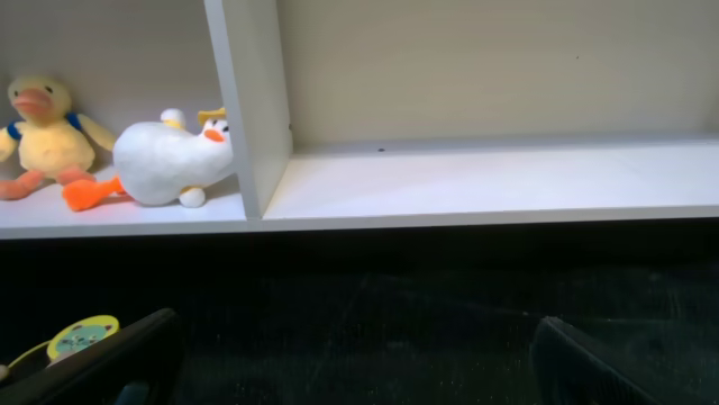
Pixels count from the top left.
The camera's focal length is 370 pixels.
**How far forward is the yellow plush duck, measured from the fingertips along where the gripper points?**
about 28.6 cm

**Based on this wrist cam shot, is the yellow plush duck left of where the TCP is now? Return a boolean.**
true

